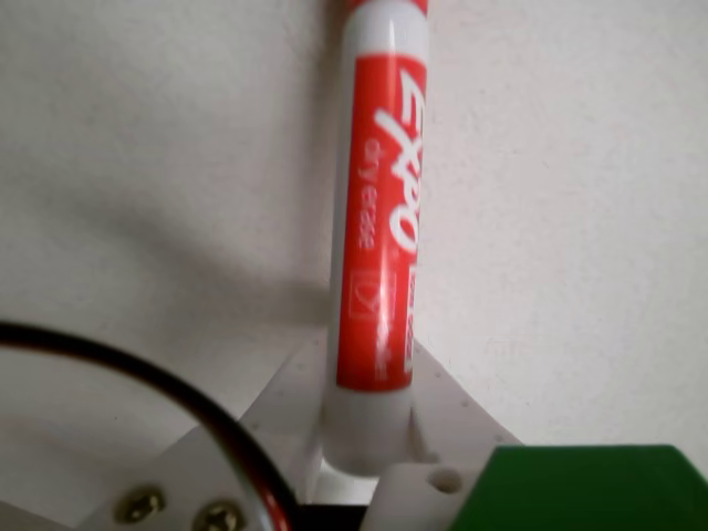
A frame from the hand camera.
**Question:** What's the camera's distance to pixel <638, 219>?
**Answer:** ~11.1 cm

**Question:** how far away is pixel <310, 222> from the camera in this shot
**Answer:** ~11.2 cm

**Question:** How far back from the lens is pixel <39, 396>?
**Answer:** ~13.5 cm

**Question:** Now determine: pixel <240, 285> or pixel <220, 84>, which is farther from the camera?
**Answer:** pixel <240, 285>

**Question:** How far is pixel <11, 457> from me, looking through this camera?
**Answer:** ~14.7 cm

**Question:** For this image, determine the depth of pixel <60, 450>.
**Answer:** ~14.6 cm

